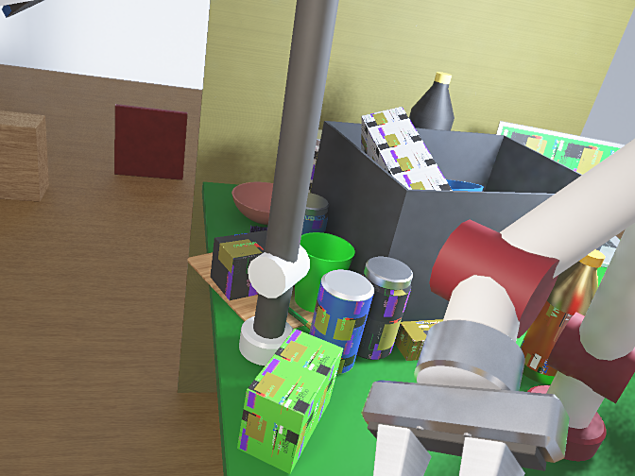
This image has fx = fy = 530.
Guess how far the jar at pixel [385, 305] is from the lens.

0.668 metres

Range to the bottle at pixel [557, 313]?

0.697 metres

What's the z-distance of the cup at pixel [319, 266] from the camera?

0.734 metres

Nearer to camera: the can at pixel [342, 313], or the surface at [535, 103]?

The can at pixel [342, 313]

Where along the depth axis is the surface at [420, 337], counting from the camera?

0.721 metres

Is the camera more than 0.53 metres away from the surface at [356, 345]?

Yes

